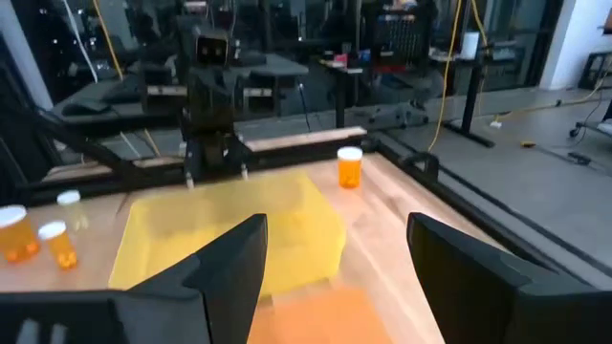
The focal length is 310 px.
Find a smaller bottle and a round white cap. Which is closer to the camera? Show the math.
Smaller bottle: at (69, 199), depth ~ 45.8 cm
Round white cap: at (54, 228), depth ~ 38.6 cm
Compare the depths: 38.6 < 45.8
Closer to the camera: round white cap
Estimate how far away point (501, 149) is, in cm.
288.7
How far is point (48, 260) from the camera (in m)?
0.42
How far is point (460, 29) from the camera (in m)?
2.65
